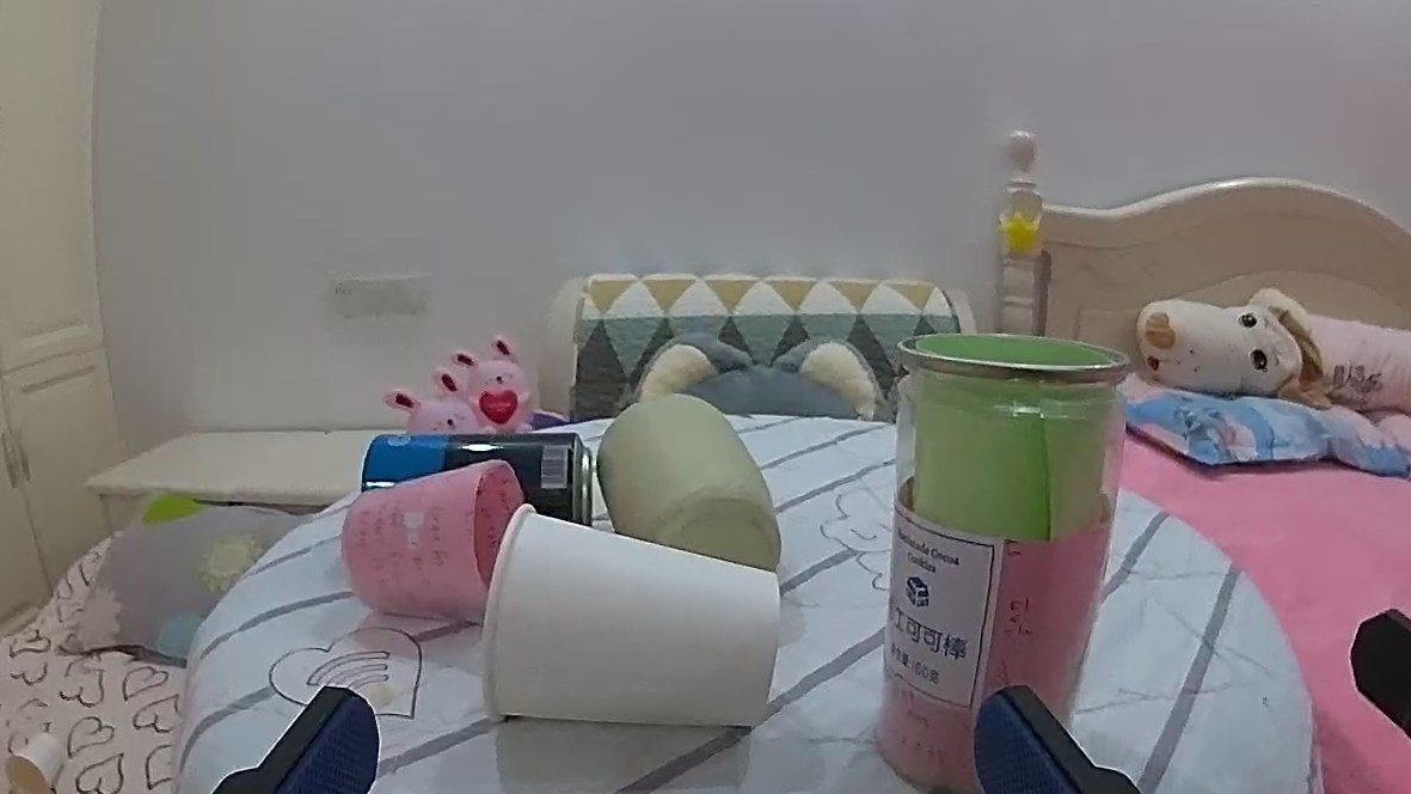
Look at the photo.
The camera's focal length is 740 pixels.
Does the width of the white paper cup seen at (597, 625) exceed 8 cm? no
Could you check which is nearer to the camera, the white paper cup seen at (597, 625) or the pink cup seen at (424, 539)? the white paper cup
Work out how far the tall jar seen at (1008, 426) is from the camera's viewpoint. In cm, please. about 16.9 cm
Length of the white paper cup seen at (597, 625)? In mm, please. about 87 mm
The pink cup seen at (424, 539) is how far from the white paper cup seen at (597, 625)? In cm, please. about 10.5 cm
